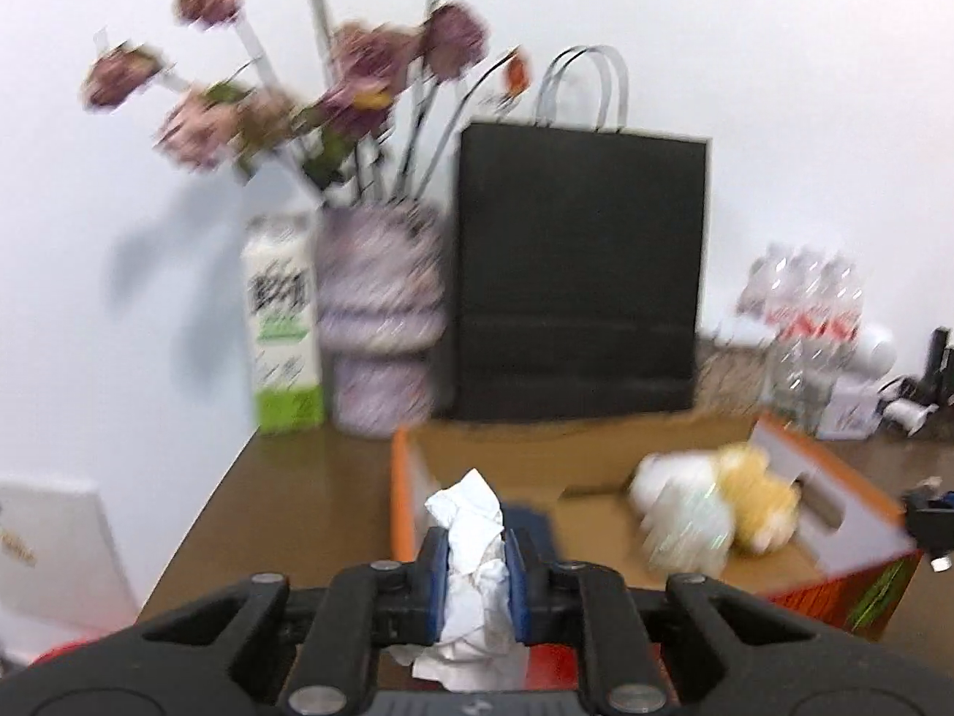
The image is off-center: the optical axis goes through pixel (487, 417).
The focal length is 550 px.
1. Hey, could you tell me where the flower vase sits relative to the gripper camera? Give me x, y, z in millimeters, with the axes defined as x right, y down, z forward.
(-94, -119, 507)
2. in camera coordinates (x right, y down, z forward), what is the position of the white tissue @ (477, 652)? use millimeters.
(0, 61, 127)
